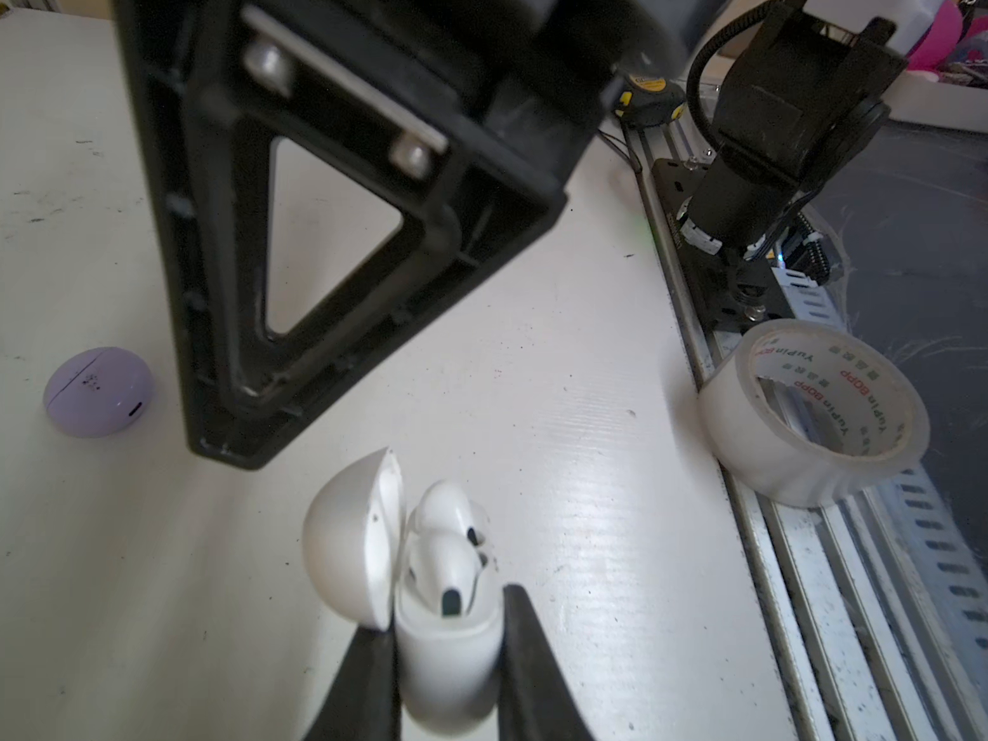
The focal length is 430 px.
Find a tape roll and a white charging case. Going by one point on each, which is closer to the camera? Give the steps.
Tape roll: at (801, 364), depth ~ 27.2 cm
White charging case: at (356, 522), depth ~ 8.0 cm
Comparison: 8.0 < 27.2
Closer: white charging case
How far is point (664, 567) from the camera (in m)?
0.225
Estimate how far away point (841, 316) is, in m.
0.331
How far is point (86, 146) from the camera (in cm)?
36.9
